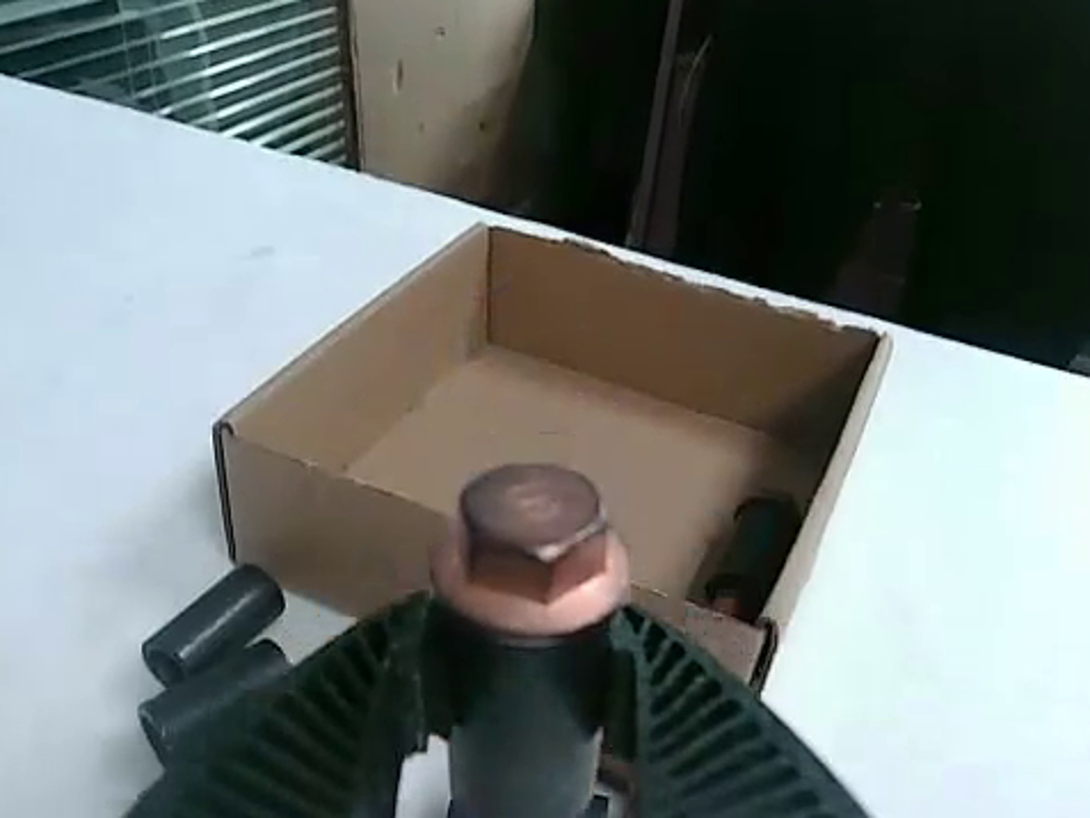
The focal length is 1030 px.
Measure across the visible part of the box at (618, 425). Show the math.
Actual size: about 18.3 cm
Opposite edges: (225, 414), (860, 433)
Size in the image = sqrt((860 - 225)^2 + (433 - 414)^2) = 635 px
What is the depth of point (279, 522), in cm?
27.6
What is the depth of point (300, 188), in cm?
54.1
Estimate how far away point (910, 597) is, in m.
0.329
